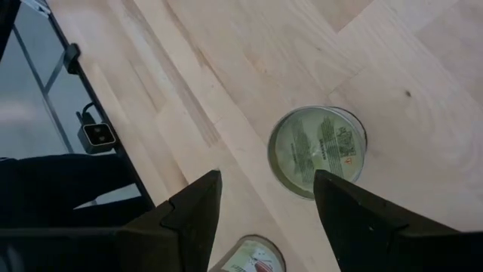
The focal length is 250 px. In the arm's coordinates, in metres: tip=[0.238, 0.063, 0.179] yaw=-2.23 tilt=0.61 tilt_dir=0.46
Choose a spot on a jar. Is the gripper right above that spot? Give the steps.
Jar: at (317, 152)
Where the gripper would land: (327, 148)
Offset right in the image ≈ -0.008 m
Offset up in the image ≈ -0.003 m
Image right, in the arm's axes = (cos(yaw), sin(yaw)) = (cos(-2.23), sin(-2.23)) = (-0.612, -0.790)
Image up, in the arm's axes = (-sin(yaw), cos(yaw)) = (0.790, -0.612)
Move = offset right × image right + offset up × image up = -0.008 × (-0.612, -0.790) + (-0.003) × (0.790, -0.612) = (0.003, 0.008) m
Goal = tip + move = (0.238, 0.063) + (0.003, 0.008) = (0.241, 0.071) m
Distance to move = √(0.003² + 0.008²) = 0.009 m
Lined up (within 0.02 m)? 0.009 < 0.02, so yes
